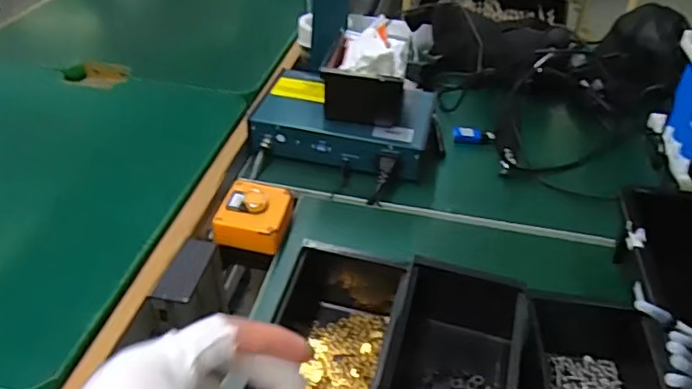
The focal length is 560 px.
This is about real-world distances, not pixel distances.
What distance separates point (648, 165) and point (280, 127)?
1.621 feet

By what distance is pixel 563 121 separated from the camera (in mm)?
925

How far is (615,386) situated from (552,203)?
267 millimetres

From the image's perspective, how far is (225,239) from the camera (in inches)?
24.03

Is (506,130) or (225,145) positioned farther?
(506,130)

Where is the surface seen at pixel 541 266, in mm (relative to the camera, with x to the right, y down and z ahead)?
(223, 82, 644)

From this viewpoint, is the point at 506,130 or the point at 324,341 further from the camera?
the point at 506,130

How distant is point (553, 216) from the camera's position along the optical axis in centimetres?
72.1

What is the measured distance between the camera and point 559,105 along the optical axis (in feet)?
3.067

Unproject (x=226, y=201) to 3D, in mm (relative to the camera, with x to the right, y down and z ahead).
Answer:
(-134, 8, 637)

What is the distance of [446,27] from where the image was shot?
3.381 ft

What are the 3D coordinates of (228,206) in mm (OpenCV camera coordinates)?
(-131, 13, 629)

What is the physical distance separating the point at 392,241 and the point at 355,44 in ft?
0.949

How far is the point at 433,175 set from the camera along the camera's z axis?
2.442 feet

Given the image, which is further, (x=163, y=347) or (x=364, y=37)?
(x=364, y=37)

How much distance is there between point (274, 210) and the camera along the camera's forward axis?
0.639 m

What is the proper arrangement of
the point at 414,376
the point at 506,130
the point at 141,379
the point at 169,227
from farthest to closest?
the point at 506,130 > the point at 169,227 > the point at 414,376 > the point at 141,379

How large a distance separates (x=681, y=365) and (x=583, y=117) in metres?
0.565

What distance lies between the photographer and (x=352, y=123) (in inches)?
29.27

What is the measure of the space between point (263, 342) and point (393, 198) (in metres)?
0.458

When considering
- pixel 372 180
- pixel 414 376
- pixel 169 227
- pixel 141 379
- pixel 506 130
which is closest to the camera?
pixel 141 379

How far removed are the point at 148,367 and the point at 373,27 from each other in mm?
641

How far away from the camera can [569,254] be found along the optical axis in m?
0.645
